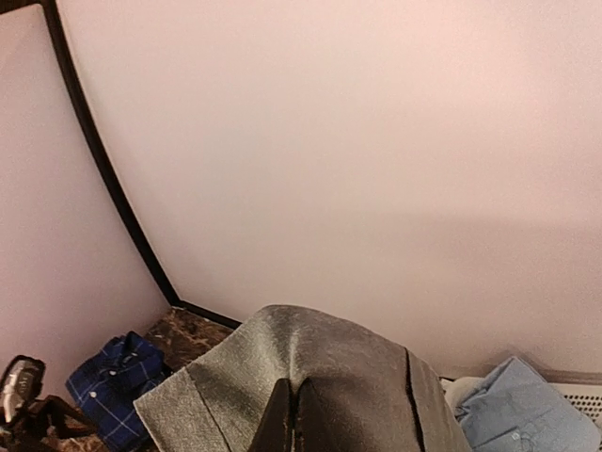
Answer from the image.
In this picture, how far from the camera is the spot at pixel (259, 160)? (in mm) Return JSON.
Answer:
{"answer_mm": 482}
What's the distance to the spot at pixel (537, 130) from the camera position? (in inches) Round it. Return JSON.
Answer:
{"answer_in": 10}
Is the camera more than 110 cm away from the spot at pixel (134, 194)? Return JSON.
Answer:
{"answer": false}
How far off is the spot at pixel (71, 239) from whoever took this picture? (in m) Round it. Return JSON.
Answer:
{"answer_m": 0.68}
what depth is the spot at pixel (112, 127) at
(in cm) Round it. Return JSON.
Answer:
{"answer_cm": 64}
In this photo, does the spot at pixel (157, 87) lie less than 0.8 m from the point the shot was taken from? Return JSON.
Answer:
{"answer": true}
